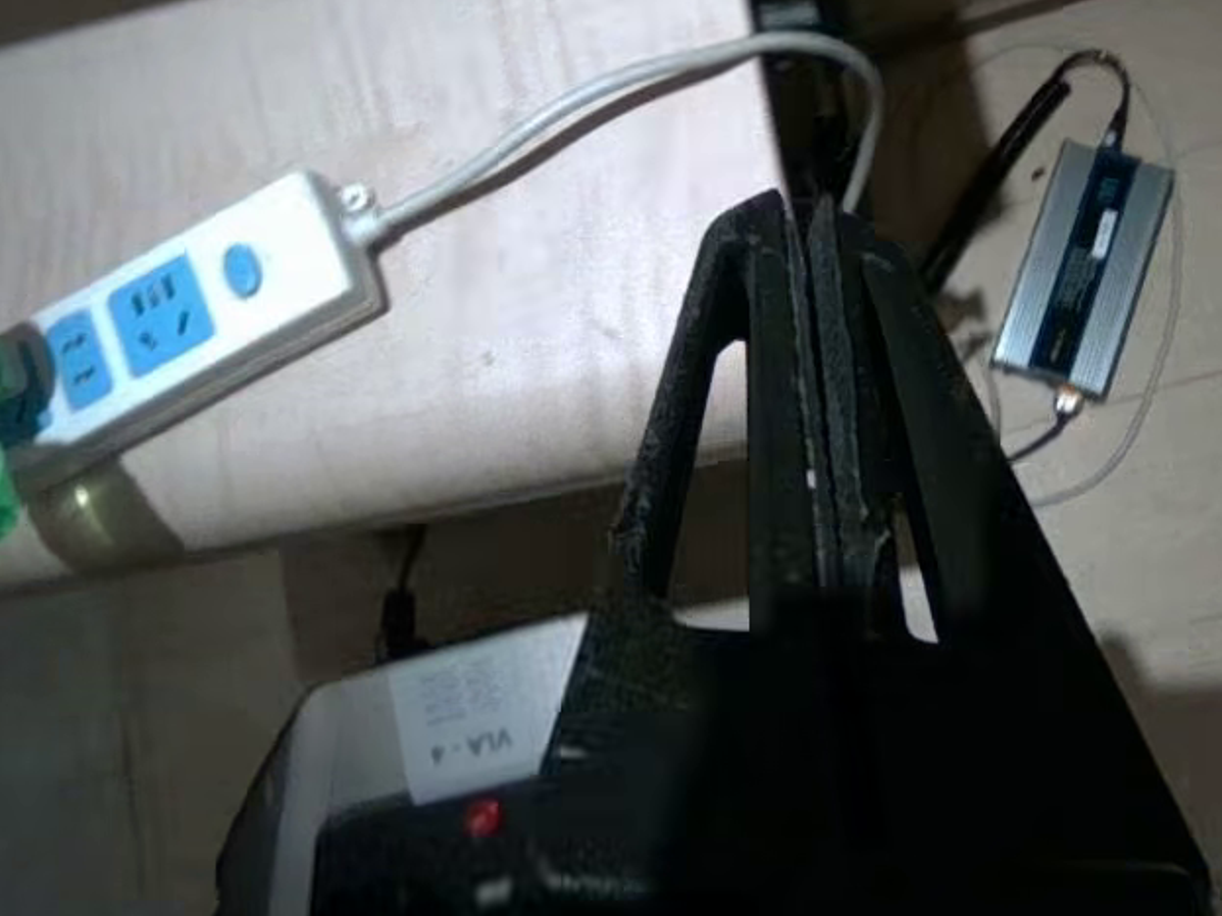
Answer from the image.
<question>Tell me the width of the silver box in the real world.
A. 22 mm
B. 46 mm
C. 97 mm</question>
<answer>C</answer>
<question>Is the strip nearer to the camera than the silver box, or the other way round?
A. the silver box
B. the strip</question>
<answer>B</answer>
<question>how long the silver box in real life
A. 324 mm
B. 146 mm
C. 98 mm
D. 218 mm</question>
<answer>D</answer>
